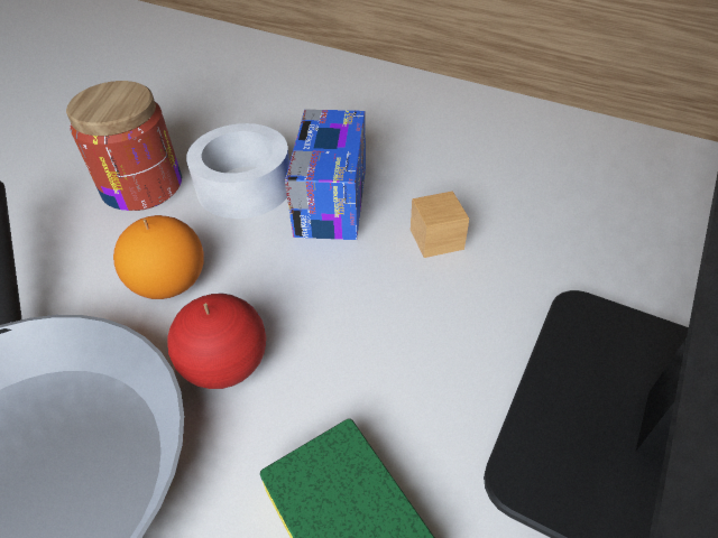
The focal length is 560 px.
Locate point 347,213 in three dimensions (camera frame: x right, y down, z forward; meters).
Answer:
(-0.011, -0.054, 0.544)

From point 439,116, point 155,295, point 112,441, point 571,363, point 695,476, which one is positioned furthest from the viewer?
point 439,116

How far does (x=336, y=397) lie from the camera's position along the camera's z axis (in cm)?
44.9

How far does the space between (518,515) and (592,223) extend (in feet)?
1.063

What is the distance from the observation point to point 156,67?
82.7cm

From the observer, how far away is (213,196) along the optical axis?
0.581 metres

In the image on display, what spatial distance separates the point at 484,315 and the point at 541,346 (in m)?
0.058

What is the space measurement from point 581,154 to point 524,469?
411 mm

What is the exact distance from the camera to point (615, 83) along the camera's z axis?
68.6 cm

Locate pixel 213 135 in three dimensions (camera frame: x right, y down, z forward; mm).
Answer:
(-160, -148, 620)

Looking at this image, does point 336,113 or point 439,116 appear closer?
point 336,113

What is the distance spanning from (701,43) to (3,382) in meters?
0.761

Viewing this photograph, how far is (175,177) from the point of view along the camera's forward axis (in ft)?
2.016

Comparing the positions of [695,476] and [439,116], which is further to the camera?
[439,116]

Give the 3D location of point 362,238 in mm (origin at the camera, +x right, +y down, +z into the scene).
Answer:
(4, -31, 573)

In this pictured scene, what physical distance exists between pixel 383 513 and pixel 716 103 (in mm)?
600

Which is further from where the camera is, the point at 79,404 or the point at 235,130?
the point at 235,130

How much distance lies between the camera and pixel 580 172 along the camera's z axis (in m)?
0.639

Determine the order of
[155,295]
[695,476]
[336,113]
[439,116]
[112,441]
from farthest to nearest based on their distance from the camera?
1. [439,116]
2. [336,113]
3. [155,295]
4. [112,441]
5. [695,476]

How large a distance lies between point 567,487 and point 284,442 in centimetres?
20.4

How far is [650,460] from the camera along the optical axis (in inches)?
15.68

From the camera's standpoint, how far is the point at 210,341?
410 mm

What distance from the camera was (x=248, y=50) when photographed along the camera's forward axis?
0.858 m
